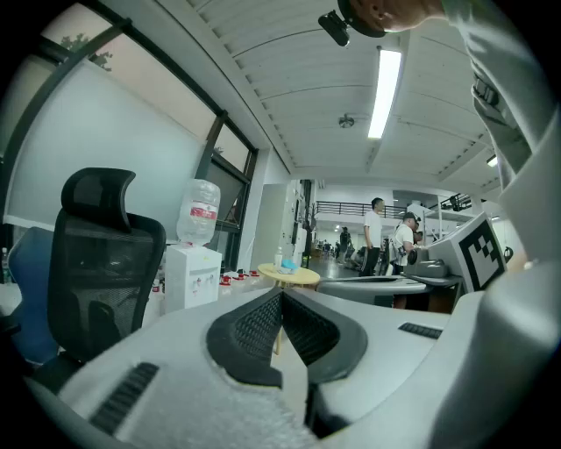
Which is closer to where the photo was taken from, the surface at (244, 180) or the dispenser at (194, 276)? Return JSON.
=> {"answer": "dispenser at (194, 276)"}
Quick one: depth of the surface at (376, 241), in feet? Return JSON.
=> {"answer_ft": 6.9}
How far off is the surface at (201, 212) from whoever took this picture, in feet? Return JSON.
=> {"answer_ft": 2.6}
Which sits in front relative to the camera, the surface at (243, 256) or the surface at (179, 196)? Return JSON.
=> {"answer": "surface at (179, 196)"}
